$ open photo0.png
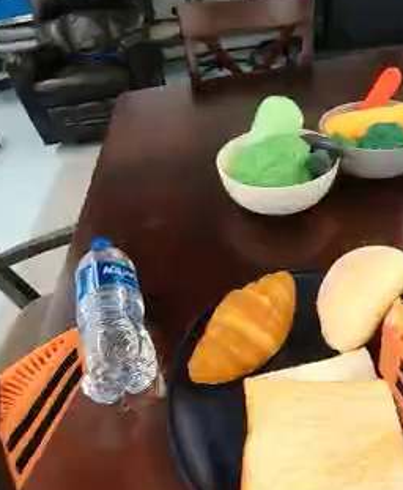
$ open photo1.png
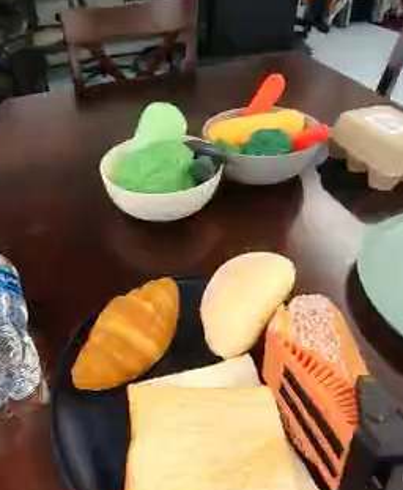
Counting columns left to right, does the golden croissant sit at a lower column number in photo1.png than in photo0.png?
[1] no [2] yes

2

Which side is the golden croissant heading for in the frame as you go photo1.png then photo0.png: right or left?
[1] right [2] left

1

